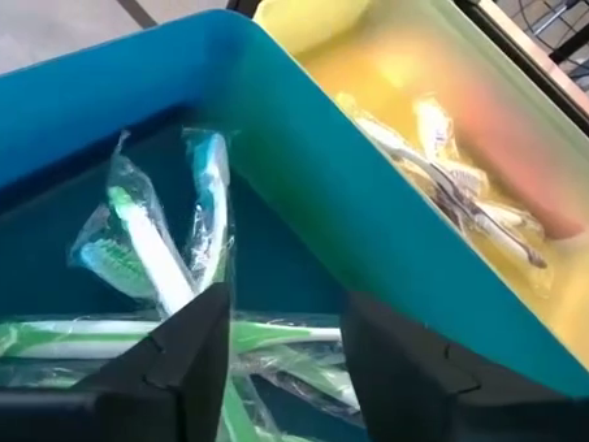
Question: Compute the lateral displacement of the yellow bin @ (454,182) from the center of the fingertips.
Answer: Roughly 11.9 centimeters to the right.

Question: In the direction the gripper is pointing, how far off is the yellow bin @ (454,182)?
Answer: Looks like 16.4 centimeters.

